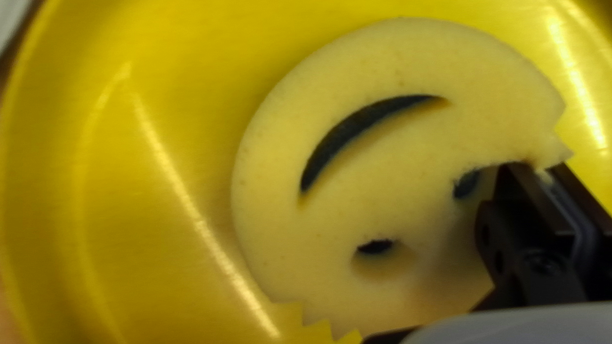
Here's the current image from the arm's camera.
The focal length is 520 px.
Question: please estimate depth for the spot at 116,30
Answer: 17.1 centimeters

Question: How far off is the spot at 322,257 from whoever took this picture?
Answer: 15.9 centimeters

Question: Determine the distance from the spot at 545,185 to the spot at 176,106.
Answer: 12.1 centimeters

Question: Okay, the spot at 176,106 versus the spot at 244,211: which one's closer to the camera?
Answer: the spot at 244,211

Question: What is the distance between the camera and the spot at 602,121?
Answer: 18.9 centimeters

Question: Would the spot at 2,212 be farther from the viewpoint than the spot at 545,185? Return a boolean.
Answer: true

